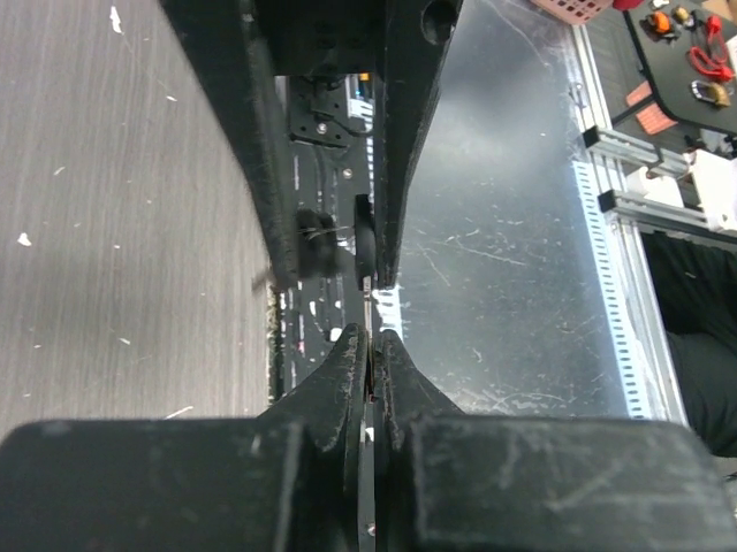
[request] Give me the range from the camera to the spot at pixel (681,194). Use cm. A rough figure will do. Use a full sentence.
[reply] From the viewpoint of this photo, the spot at pixel (681,194) is 89 cm away.
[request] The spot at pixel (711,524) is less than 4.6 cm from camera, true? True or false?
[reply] true
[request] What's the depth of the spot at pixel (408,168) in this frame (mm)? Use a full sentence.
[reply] The camera is separated from the spot at pixel (408,168) by 136 mm.
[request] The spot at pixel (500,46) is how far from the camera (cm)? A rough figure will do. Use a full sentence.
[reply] From the lens, the spot at pixel (500,46) is about 76 cm away.
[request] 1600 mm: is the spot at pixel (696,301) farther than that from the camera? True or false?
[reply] false
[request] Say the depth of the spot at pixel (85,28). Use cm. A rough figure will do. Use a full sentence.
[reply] The depth of the spot at pixel (85,28) is 45 cm.
